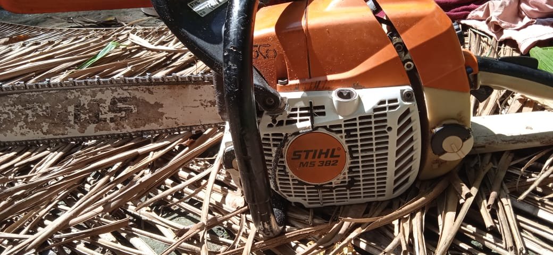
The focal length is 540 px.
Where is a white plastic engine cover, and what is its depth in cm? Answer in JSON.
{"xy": [357, 133], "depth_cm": 62.2}
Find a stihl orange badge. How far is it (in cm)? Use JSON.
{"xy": [316, 157], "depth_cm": 63.6}
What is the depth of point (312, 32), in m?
0.610
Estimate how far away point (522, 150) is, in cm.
79.0
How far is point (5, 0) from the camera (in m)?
0.619
